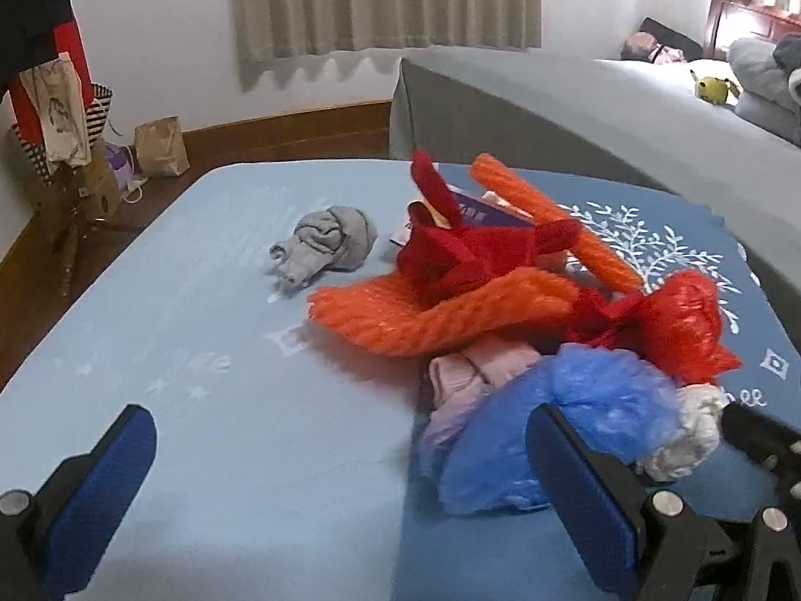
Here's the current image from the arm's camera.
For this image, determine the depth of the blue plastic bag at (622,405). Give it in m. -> 0.143 meters.
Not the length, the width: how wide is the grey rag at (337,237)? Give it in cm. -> 4.2 centimeters.
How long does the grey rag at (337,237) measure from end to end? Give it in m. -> 0.073 meters.
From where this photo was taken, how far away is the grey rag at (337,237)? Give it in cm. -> 31.1 centimeters.
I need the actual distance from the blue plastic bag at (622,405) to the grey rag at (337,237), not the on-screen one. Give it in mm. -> 216 millimeters.
